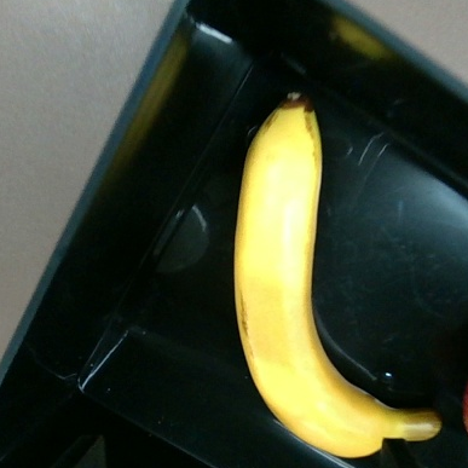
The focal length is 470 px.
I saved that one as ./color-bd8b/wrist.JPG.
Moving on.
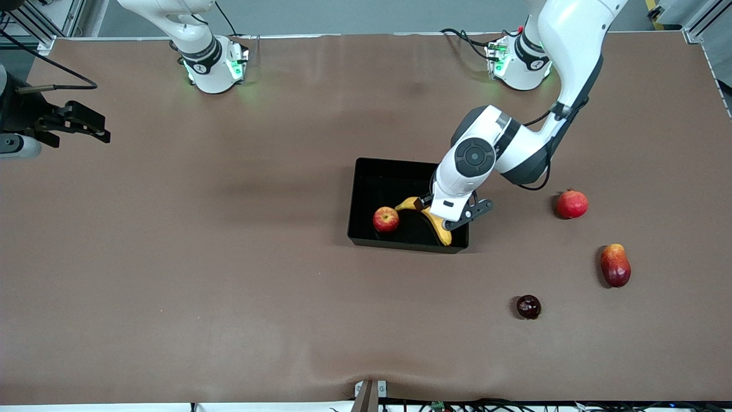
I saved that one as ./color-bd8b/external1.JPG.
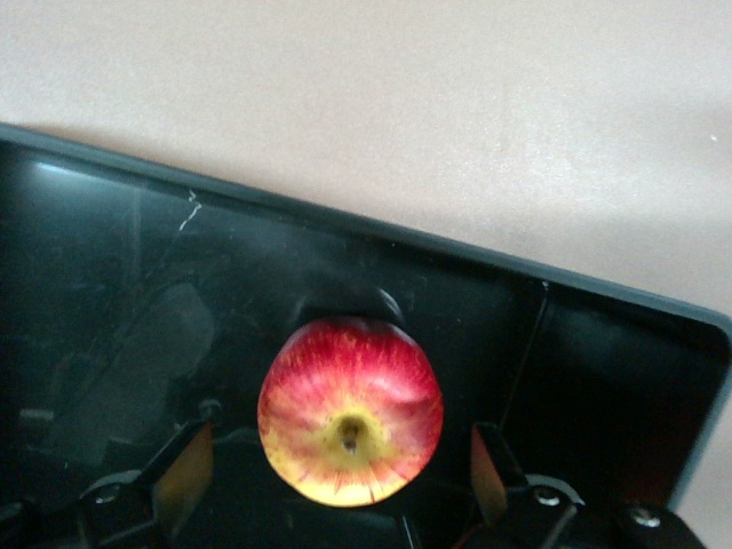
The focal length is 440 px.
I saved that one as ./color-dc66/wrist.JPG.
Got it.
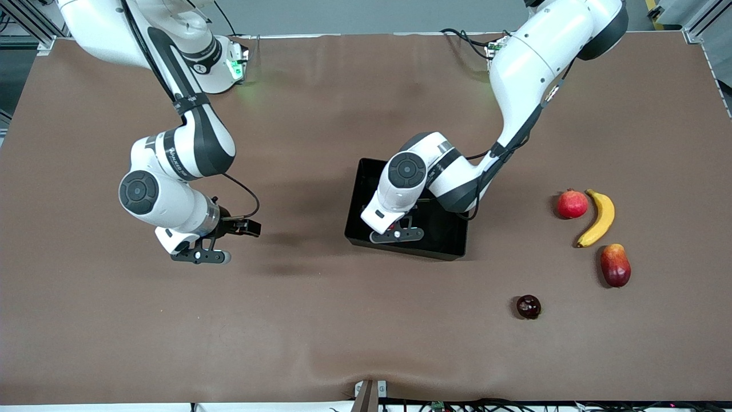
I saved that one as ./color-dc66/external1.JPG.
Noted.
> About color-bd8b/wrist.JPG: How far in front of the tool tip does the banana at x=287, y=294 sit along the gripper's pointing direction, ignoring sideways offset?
~5.3 cm
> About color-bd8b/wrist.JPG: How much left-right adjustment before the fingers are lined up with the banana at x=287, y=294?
Right: 1.7 cm
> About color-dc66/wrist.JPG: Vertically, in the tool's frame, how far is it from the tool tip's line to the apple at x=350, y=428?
Up: 0.7 cm
